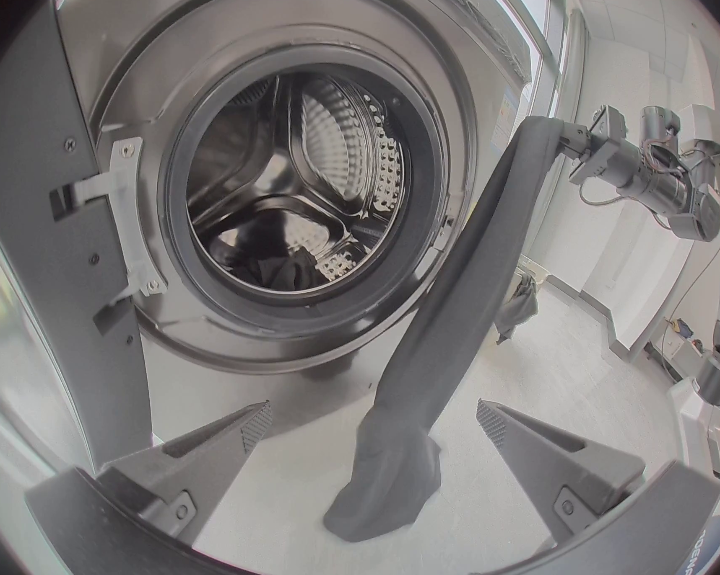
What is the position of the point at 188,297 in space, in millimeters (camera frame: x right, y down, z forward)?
(-164, 8, 176)

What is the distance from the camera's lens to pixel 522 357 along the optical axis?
2.486 feet

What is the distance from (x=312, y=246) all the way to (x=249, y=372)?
0.374 meters

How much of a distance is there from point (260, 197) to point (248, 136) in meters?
0.124

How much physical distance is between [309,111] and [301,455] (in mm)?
678

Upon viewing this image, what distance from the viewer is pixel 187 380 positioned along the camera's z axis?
208 mm

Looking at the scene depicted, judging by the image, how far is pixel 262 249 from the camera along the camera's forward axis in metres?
0.492

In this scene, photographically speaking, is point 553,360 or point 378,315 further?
point 553,360

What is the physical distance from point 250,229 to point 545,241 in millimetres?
2563

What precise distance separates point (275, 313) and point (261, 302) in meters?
0.033

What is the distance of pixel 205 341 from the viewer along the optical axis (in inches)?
8.32

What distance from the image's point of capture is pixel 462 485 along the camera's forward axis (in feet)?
1.029

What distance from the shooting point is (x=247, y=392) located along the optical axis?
0.902 ft

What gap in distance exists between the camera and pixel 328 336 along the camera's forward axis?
0.324 m

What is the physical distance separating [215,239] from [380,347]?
16.58 inches

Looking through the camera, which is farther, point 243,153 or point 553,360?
point 553,360

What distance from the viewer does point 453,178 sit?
280mm

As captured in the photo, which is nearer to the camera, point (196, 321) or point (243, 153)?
point (196, 321)

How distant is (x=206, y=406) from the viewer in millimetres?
241

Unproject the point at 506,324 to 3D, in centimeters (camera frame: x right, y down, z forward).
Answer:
(46.6, 11.6, 60.2)

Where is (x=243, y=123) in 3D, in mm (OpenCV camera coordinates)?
(-215, -302, 317)

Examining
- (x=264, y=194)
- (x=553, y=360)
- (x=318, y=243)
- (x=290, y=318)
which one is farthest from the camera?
(x=553, y=360)

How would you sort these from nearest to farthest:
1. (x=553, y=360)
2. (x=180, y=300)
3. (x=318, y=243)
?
(x=180, y=300), (x=318, y=243), (x=553, y=360)
